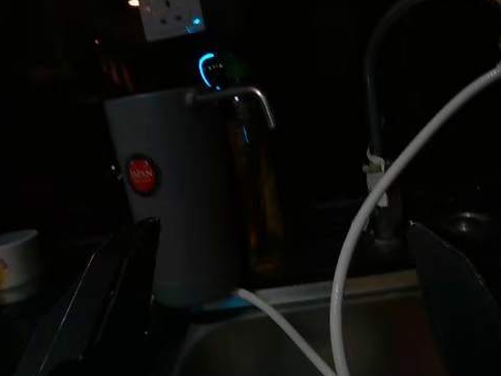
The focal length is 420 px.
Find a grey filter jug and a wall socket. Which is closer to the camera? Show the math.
Grey filter jug: at (166, 132), depth ≈ 42.8 cm
Wall socket: at (169, 3), depth ≈ 54.0 cm
Compare the depths: 42.8 < 54.0
Answer: grey filter jug
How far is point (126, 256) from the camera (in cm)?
8.1
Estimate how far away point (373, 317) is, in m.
0.463
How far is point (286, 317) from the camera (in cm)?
48.1
